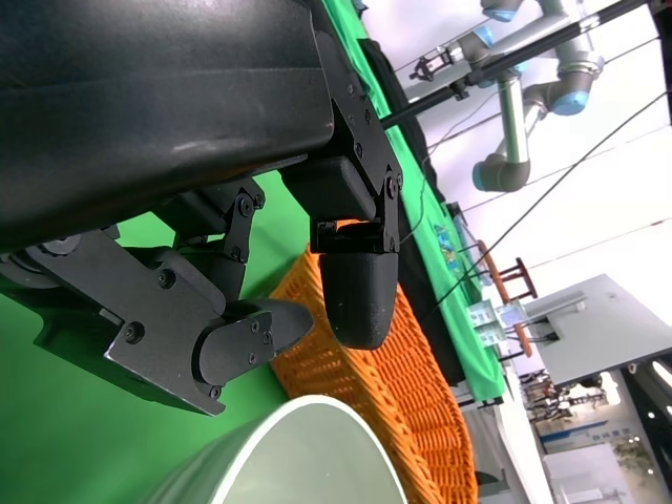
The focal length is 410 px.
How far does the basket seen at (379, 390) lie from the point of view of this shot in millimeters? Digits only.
275
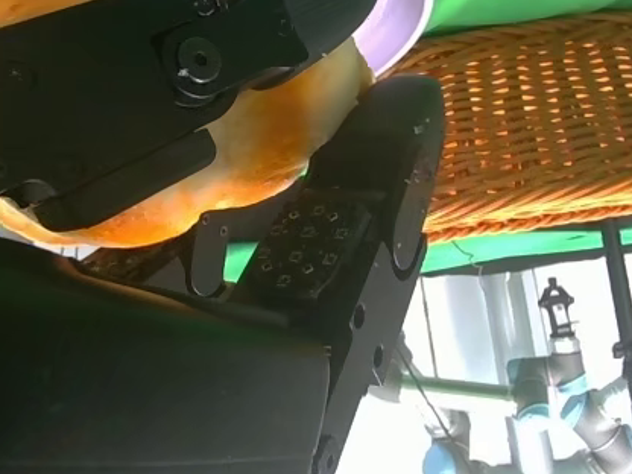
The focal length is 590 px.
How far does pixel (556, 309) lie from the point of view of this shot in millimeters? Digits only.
1430
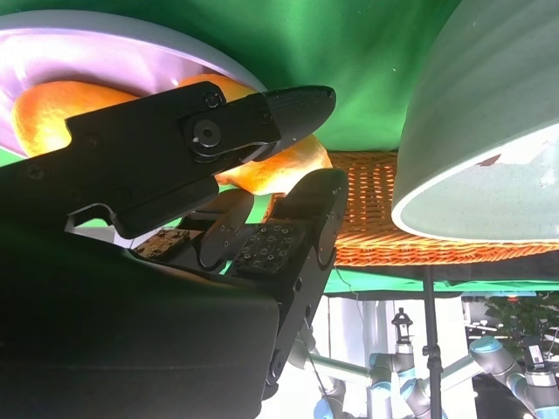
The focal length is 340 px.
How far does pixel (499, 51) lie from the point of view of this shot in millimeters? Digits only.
86
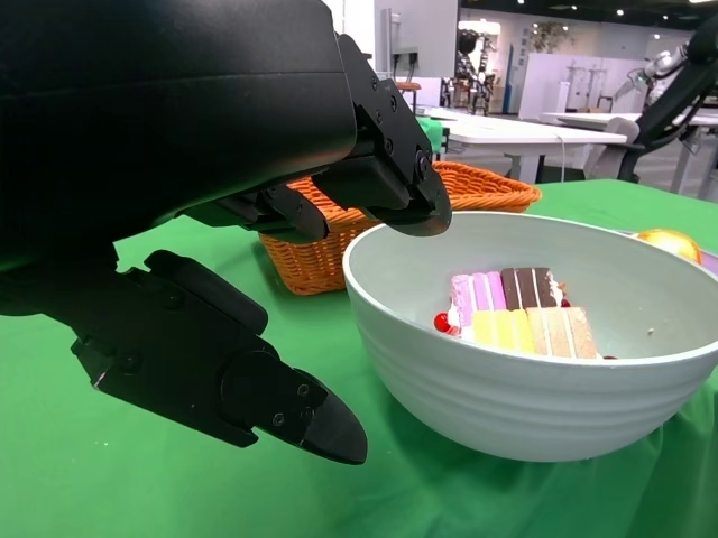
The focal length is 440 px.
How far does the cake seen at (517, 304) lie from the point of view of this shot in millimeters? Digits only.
286
